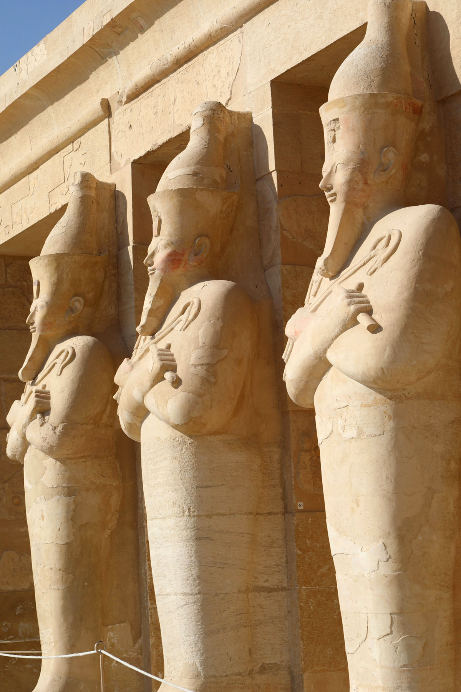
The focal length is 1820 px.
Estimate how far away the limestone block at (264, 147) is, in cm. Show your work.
Endpoints: (261, 113), (265, 175)
Actual size ≈ 30.7 cm
Size in pixels = √((265 - 261)² + (175 - 113)²) = 62 px
Depth = focal length × actual size / size in pixels = 1820 × 30.7 / 62 = 901.2 cm
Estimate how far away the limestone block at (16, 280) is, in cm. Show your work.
Endpoints: (21, 257), (29, 303)
Actual size ≈ 37.5 cm
Size in pixels = √((29 - 21)² + (303 - 257)²) = 47 px
Depth = focal length × actual size / size in pixels = 1820 × 37.5 / 47 = 1452.1 cm
